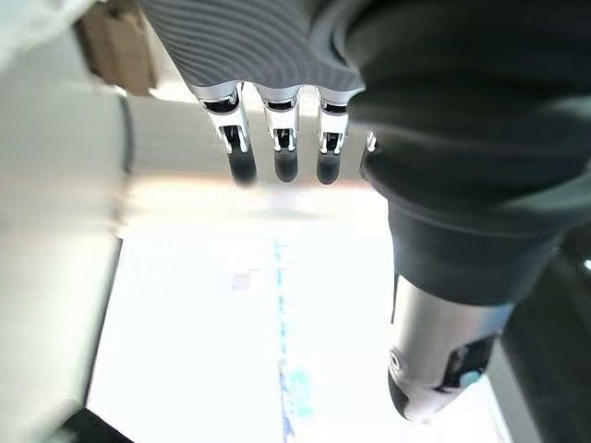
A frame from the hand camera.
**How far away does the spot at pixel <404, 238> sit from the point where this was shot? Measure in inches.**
2.5

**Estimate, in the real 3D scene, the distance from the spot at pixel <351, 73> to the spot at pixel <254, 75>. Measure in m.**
0.027

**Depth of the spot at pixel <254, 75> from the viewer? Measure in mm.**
76

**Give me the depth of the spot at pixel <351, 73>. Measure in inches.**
3.2

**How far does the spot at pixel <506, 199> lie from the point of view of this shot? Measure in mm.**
44

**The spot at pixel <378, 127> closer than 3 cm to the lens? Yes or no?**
no

